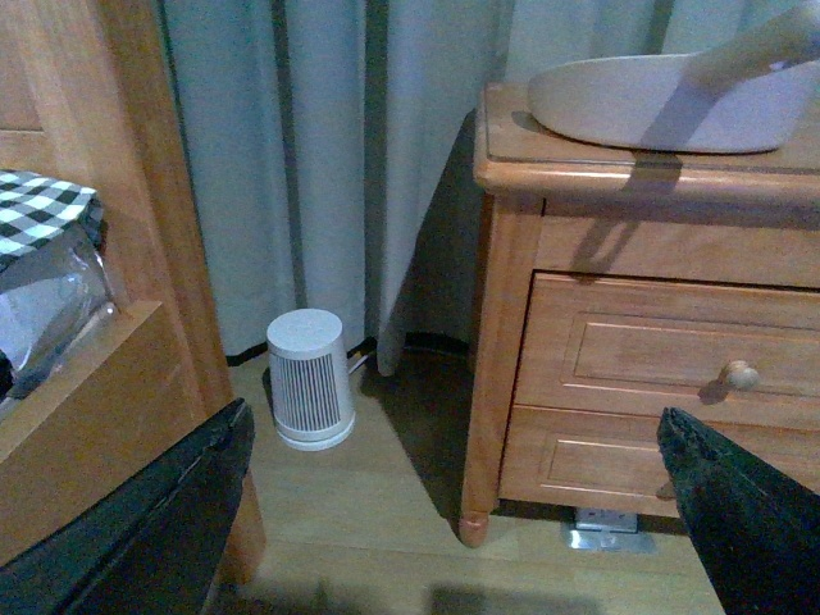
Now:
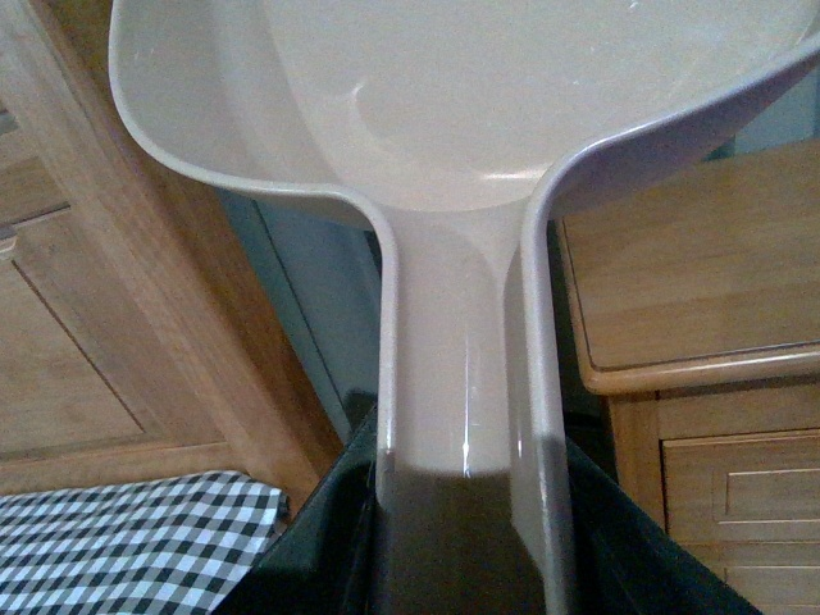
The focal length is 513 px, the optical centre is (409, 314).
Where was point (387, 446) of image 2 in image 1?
moved
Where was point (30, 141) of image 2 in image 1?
out of view
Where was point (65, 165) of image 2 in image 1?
out of view
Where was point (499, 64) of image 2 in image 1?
out of view
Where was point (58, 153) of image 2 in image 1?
out of view
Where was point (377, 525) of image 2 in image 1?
on the gripper
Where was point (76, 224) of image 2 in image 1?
out of view
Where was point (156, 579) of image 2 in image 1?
out of view
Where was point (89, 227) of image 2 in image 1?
out of view
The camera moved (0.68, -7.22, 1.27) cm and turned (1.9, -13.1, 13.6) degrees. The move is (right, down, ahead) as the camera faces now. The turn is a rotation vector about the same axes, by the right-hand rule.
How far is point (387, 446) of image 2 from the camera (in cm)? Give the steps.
In image 1: it moved, so can't triangulate
Depth by eye ≈ 7.9 cm
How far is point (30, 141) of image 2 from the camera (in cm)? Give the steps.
In image 1: out of view, so can't triangulate
Depth by eye ≈ 32.0 cm
